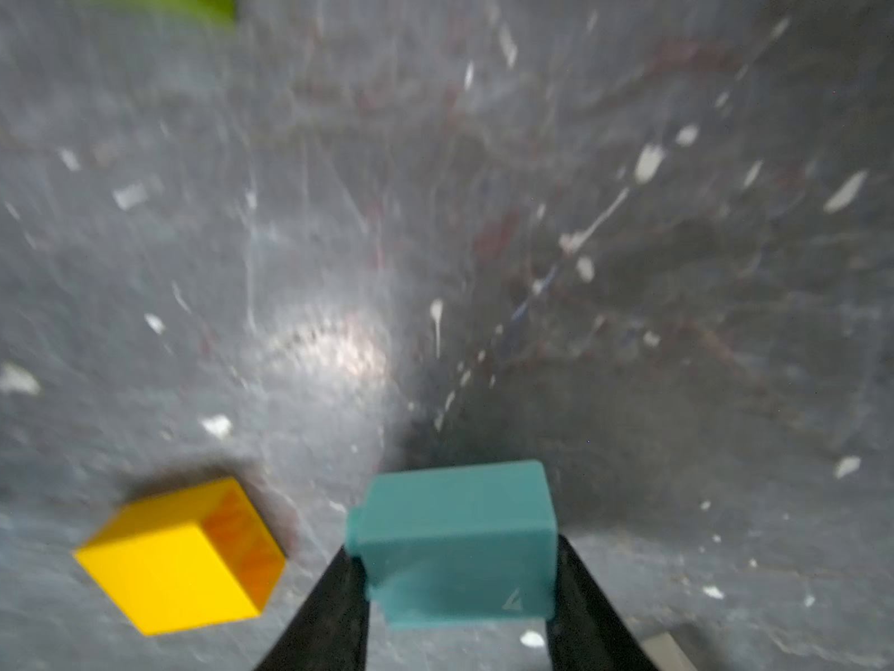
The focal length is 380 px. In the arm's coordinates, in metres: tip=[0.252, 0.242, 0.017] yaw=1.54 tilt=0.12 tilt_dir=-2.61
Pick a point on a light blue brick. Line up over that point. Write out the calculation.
Light blue brick: at (457, 523)
Going straight down, the gripper lands at: (465, 550)
Gap right in the image: about -0.002 m
Gap up in the image: about 0.020 m
Image right, in the arm's axes = (cos(yaw), sin(yaw)) = (cos(1.54), sin(1.54)) = (0.031, 1.000)
Image up, in the arm's axes = (-sin(yaw), cos(yaw)) = (-1.000, 0.031)
Move = gap right * image right + gap up * image up = -0.002 * (0.031, 1.000) + 0.020 * (-1.000, 0.031) = (-0.020, -0.001) m
Target = tip + move = (0.252, 0.242) + (-0.020, -0.001) = (0.232, 0.241) m
Length of the move = sqrt((-0.020)^2 + (-0.001)^2) = 0.02002 m
Already lined up (within 0.02 m)? 0.02002 >= 0.02, so no
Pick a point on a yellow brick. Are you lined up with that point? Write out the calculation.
Yellow brick: at (179, 552)
Going straight down, the gripper lands at: (465, 550)
Gap right in the image: about -0.071 m
Gap up in the image: about 0.001 m
Image right, in the arm's axes = (cos(yaw), sin(yaw)) = (cos(1.54), sin(1.54)) = (0.031, 1.000)
Image up, in the arm's axes = (-sin(yaw), cos(yaw)) = (-1.000, 0.031)
Move = gap right * image right + gap up * image up = -0.071 * (0.031, 1.000) + 0.001 * (-1.000, 0.031) = (-0.003, -0.071) m
Target = tip + move = (0.252, 0.242) + (-0.003, -0.071) = (0.249, 0.171) m
Length of the move = sqrt((-0.003)^2 + (-0.071)^2) = 0.071 m
Lined up (within 0.02 m)? 0.071 >= 0.02, so no
